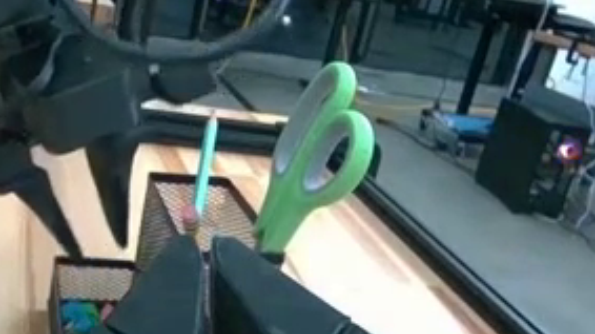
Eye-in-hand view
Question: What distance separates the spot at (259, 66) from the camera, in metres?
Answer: Roughly 4.718m.

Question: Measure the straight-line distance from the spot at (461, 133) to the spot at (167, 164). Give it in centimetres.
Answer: Roughly 378.8cm.

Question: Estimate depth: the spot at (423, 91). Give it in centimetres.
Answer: Roughly 498.0cm.

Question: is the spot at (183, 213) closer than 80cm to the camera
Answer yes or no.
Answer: Yes.

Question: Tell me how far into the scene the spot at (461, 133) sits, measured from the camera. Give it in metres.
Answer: Roughly 4.329m.

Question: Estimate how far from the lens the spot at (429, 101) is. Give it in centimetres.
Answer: Roughly 495.5cm.

